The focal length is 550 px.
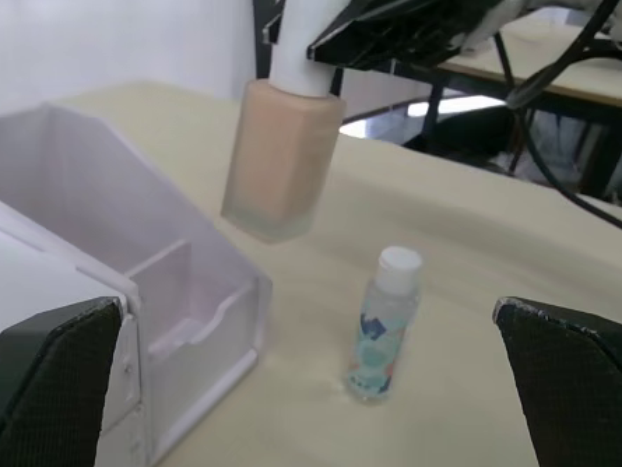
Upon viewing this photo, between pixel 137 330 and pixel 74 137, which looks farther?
pixel 74 137

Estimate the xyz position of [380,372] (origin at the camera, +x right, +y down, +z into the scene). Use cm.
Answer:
(4.4, 8.9, 35.2)

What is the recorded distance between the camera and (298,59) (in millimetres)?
248

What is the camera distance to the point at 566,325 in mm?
85

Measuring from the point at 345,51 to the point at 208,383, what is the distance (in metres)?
0.20

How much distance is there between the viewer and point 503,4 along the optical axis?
26.8cm

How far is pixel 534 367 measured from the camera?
91mm

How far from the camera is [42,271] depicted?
0.811ft

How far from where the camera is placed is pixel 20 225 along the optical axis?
0.852 ft

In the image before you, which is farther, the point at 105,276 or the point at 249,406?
the point at 249,406

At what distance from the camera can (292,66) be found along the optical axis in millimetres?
250

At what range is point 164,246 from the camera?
0.36 m

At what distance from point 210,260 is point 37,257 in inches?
4.56

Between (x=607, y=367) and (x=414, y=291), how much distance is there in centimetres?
25.3

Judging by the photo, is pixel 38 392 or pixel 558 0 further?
pixel 558 0

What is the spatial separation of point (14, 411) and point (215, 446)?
0.958 feet

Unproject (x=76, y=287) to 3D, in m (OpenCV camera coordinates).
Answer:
(-0.107, 0.024, 0.239)
